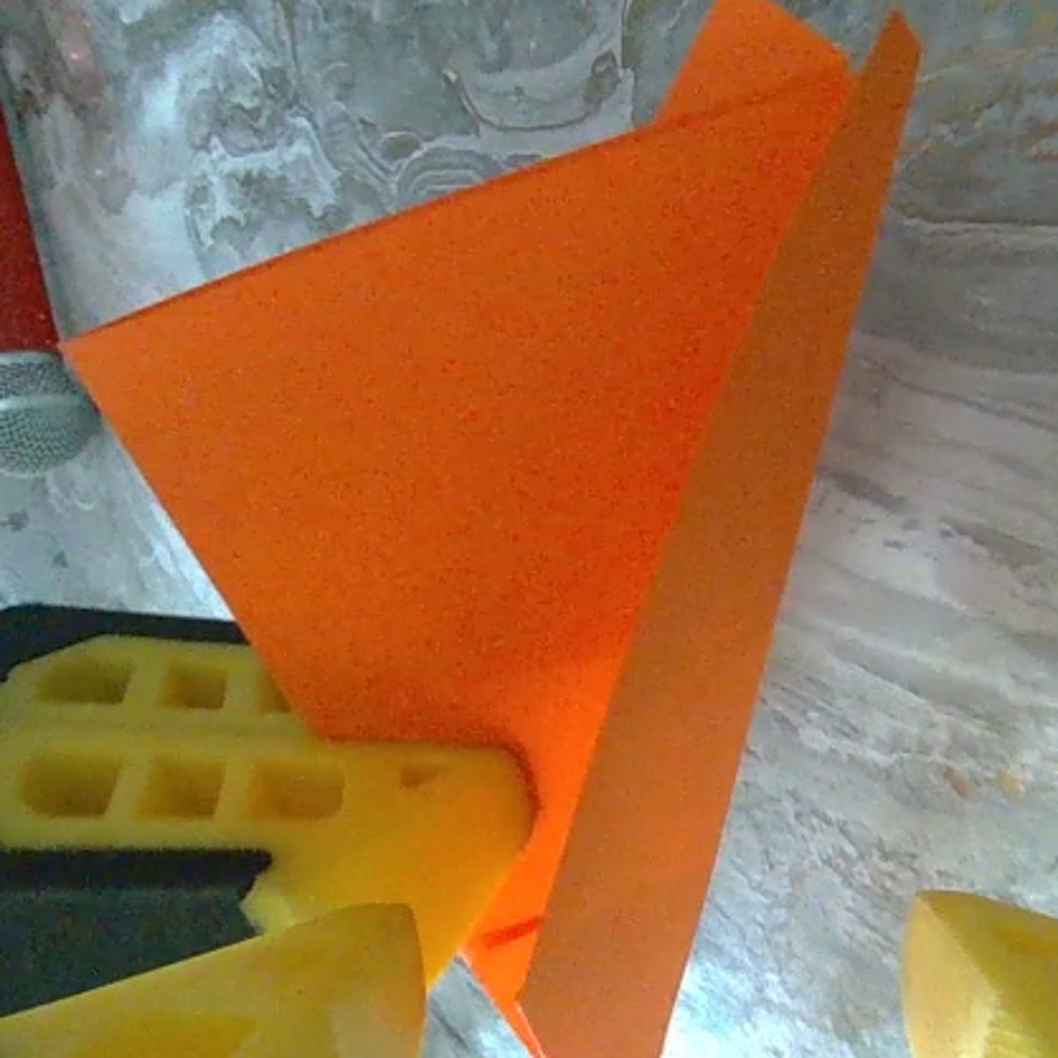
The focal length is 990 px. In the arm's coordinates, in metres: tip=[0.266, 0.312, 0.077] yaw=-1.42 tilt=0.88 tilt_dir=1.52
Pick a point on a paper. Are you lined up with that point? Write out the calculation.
Paper: at (478, 450)
Spot straight below the gripper: (1007, 751)
Gap right in the image: about -0.032 m
Gap up in the image: about 0.043 m
Image right, in the arm's axes = (cos(yaw), sin(yaw)) = (cos(-1.42), sin(-1.42)) = (0.150, -0.989)
Image up, in the arm's axes = (-sin(yaw), cos(yaw)) = (0.989, 0.150)
Move = gap right * image right + gap up * image up = -0.032 * (0.150, -0.989) + 0.043 * (0.989, 0.150) = (0.038, 0.038) m
Goal = tip + move = (0.266, 0.312) + (0.038, 0.038) = (0.304, 0.350) m
Distance to move = sqrt(0.038^2 + 0.038^2) = 0.054 m
Lined up (within 0.02 m)? 0.054 >= 0.02, so no
